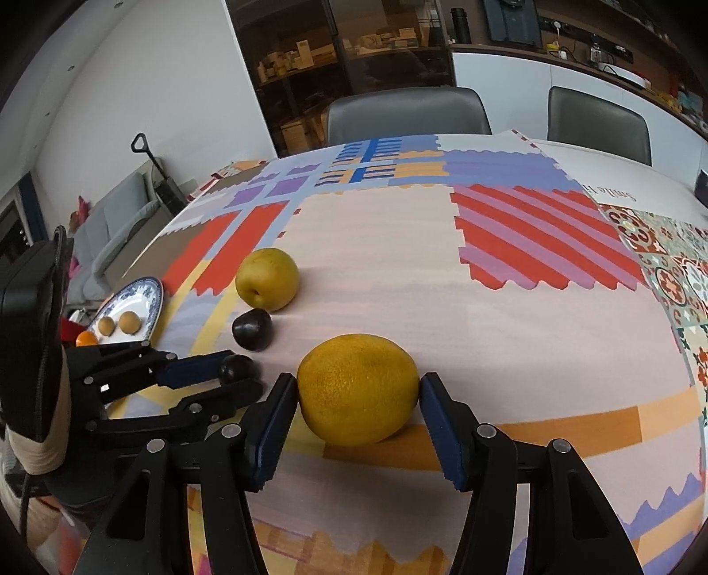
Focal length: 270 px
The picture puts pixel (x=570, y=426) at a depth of 10.2 centimeters.
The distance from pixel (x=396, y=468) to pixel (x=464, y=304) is 11.1 centimeters.
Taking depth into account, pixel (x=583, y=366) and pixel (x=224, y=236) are 39.3 centimeters apart.
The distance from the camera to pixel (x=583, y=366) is 12.0 centimeters.
